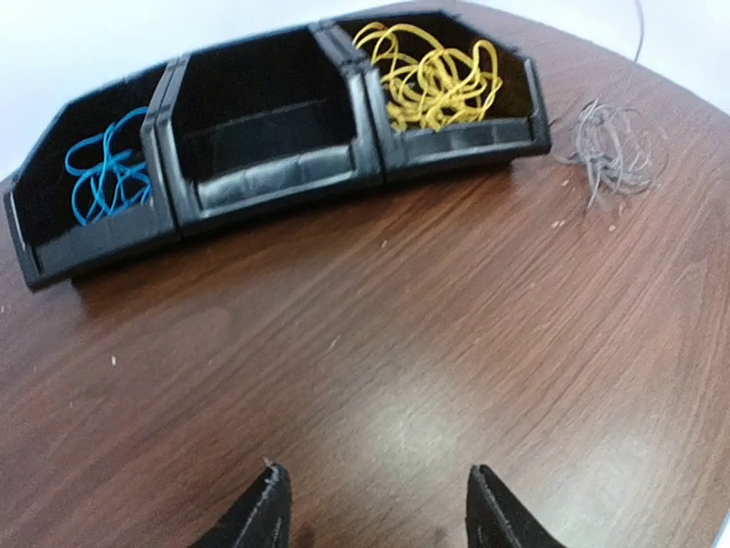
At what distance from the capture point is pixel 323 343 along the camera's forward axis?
18.6cm

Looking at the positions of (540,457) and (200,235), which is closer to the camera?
(540,457)

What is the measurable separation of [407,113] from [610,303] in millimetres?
172

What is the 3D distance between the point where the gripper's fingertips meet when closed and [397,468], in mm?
60

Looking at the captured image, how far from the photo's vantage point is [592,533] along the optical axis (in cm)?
12.2

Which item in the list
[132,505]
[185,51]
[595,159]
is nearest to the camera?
[132,505]

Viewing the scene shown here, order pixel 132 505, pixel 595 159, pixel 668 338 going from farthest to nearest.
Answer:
pixel 595 159 > pixel 668 338 > pixel 132 505

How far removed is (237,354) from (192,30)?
1.704 feet

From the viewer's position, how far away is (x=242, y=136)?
0.985 feet

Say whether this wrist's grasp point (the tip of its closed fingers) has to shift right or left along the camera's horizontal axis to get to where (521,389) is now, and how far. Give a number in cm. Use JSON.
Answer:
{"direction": "right", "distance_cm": 6.7}

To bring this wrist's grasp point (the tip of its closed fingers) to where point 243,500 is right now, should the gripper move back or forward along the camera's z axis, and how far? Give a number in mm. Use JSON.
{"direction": "back", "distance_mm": 21}

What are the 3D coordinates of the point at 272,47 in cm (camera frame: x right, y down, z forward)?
(-8.7, -20.1, 27.5)

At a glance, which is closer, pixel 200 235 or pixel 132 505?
pixel 132 505

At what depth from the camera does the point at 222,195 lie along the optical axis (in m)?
0.20

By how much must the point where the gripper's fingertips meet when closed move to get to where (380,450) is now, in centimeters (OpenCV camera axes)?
(0.1, 1.7, 6.0)

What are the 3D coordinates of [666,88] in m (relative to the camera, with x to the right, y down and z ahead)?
(0.411, -0.277, 0.384)

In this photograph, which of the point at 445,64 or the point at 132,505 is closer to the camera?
the point at 132,505

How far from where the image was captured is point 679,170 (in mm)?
265

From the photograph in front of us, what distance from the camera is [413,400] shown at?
16.6 centimetres

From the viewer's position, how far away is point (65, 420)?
0.16 metres

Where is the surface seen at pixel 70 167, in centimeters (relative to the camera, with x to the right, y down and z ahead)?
(-24.4, -9.5, 23.2)

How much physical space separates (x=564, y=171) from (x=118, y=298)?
326 mm

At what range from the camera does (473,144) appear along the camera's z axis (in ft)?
0.72

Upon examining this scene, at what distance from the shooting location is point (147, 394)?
17.0cm

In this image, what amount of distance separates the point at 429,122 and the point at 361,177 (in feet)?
0.19

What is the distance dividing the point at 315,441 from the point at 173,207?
145mm

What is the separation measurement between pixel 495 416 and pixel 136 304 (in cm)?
21.0
